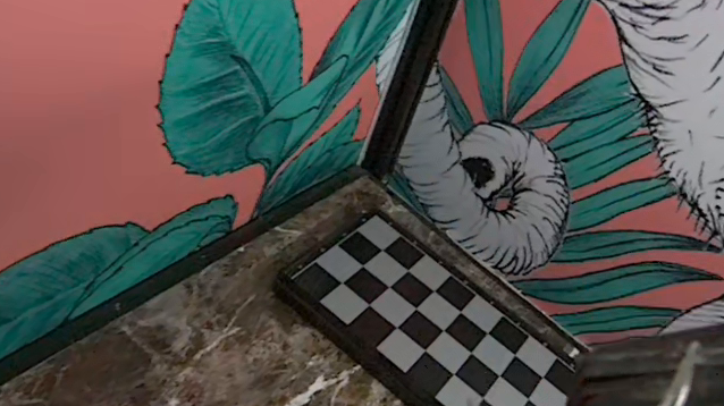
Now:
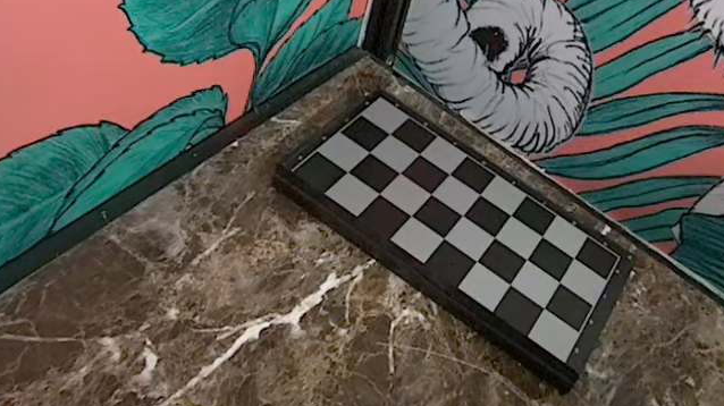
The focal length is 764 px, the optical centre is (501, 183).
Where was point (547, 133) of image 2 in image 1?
[525, 257]
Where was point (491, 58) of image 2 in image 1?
[479, 185]
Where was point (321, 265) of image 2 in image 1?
[311, 368]
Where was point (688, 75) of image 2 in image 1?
[654, 216]
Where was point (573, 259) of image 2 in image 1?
[542, 378]
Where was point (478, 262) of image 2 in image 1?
[455, 375]
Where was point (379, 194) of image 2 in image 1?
[369, 305]
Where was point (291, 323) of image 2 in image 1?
out of view
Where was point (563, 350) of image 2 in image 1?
out of view
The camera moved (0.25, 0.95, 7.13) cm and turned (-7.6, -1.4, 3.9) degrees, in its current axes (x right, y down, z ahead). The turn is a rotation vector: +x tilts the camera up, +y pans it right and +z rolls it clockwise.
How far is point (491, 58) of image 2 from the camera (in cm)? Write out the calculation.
Same point in image 1: (479, 185)
Lens distortion: small, but non-square pixels can throw off triangulation
Depth ≈ 79.9 cm
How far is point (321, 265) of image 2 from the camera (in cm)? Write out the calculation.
Same point in image 1: (311, 368)
Lens distortion: small, but non-square pixels can throw off triangulation
Depth ≈ 59.3 cm
